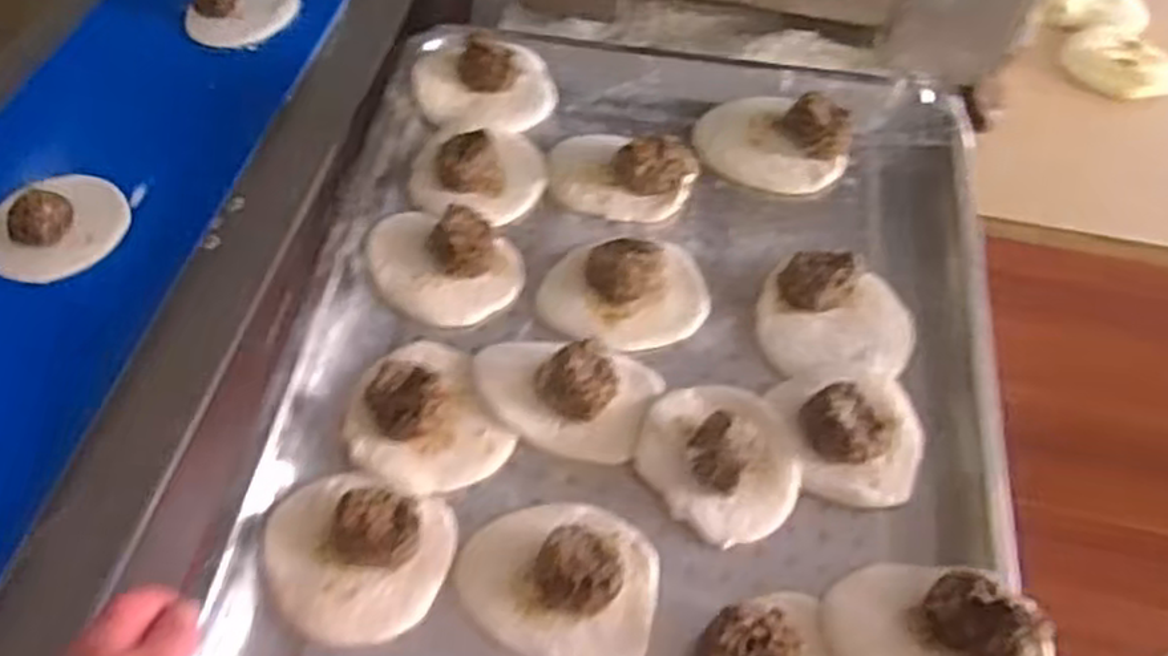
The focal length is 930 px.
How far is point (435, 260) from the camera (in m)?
0.547
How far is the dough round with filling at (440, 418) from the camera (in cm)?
49.7
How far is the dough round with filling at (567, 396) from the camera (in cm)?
51.5
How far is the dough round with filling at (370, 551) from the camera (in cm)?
44.8
